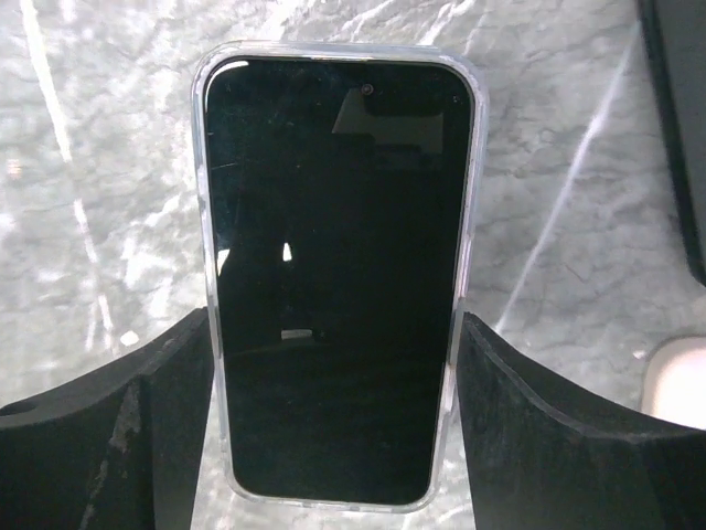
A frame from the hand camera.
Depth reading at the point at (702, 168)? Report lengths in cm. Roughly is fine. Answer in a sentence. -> The photo places the point at (702, 168) at a depth of 14 centimeters.
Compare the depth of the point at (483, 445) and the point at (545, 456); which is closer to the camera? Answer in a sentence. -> Of the two, the point at (483, 445) and the point at (545, 456), the one nearest the camera is the point at (545, 456).
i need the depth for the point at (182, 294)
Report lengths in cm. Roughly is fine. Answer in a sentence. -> The point at (182, 294) sits 20 centimeters from the camera.
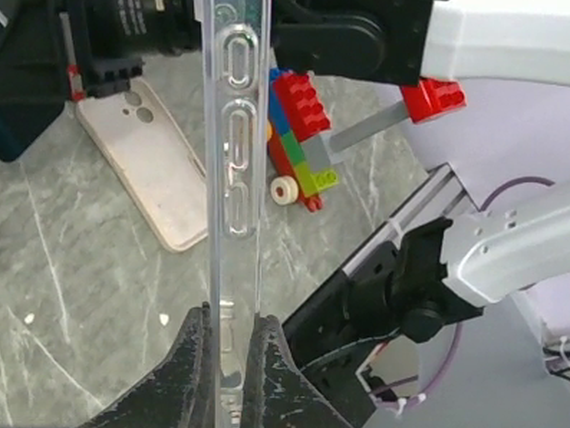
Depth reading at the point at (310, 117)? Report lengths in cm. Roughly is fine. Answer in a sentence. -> The photo places the point at (310, 117) at a depth of 59 centimeters.
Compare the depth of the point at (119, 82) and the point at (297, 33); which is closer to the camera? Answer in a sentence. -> Of the two, the point at (119, 82) and the point at (297, 33), the one nearest the camera is the point at (297, 33).
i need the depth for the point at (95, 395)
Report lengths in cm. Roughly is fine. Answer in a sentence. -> The point at (95, 395) sits 44 centimeters from the camera.
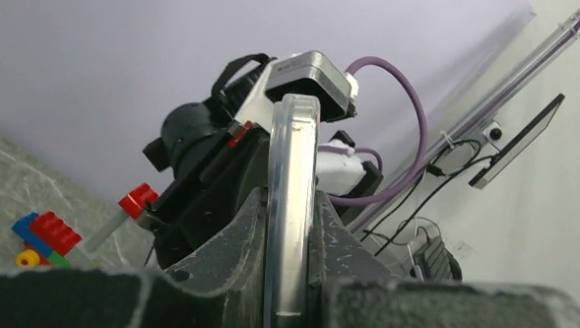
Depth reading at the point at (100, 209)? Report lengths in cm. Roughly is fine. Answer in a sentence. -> The photo places the point at (100, 209) at a depth of 82 centimeters.
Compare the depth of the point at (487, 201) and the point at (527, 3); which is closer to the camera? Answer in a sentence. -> Of the two, the point at (487, 201) and the point at (527, 3), the one nearest the camera is the point at (527, 3).
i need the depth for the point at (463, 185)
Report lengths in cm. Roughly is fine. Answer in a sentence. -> The point at (463, 185) sits 110 centimeters from the camera.
